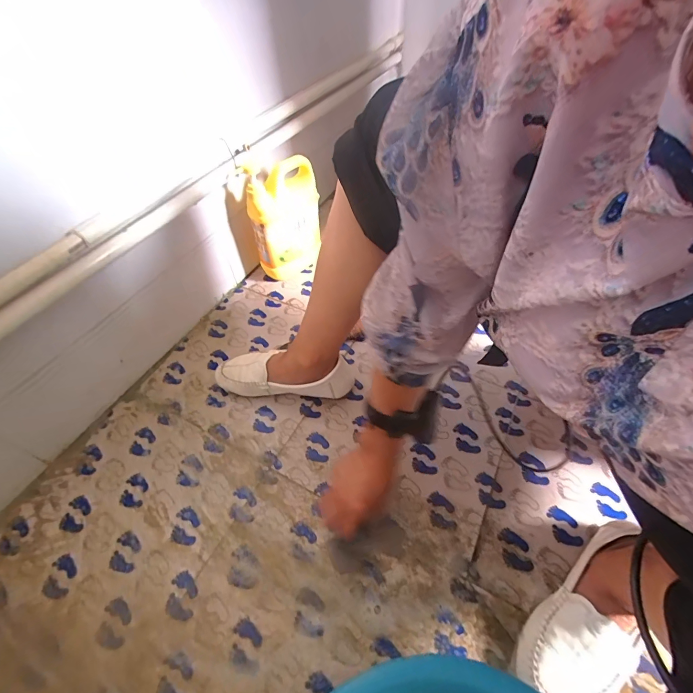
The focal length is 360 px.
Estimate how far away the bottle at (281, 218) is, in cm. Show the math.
Edges: (276, 162), (298, 272)
True span ~ 23.1 cm
Apparent span = sqrt((298 - 276)**2 + (272 - 162)**2) = 112 px
Depth = focal length * true span / apparent span = 360 * 23.1 / 112 = 74.2 cm
